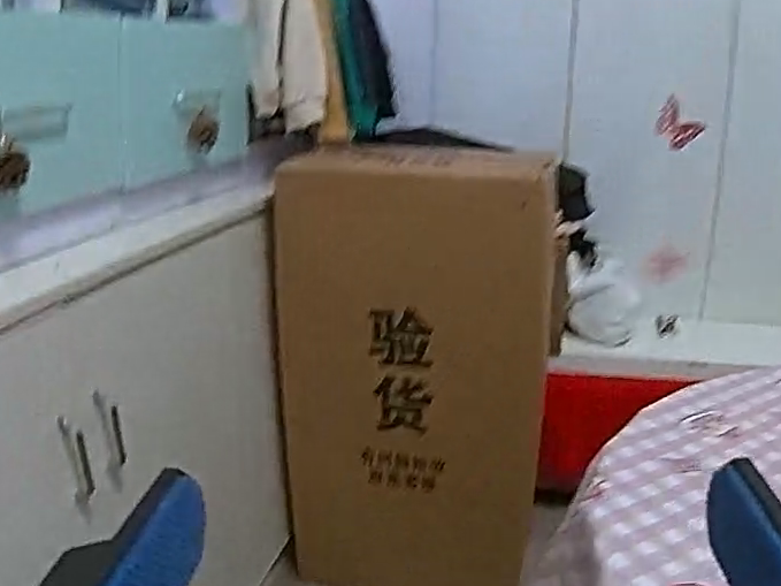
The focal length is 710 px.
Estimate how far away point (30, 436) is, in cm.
60.8
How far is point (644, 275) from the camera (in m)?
1.767
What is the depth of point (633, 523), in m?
0.423
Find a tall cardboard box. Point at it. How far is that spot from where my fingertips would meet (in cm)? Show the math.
Where the fingertips would meet: pixel (450, 466), depth ≈ 13.1 cm
Tall cardboard box: pixel (411, 258), depth ≈ 110.0 cm
Ahead = object depth - fingertip depth = 110.0 - 13.1 = 96.9 cm
Right of the fingertips ≈ -6.3 cm
Down from the fingertips ≈ -7.1 cm
Distance = sqrt(ahead^2 + right^2 + down^2) = sqrt(96.9^2 + (-6.3)^2 + (-7.1)^2) = 97.4 cm
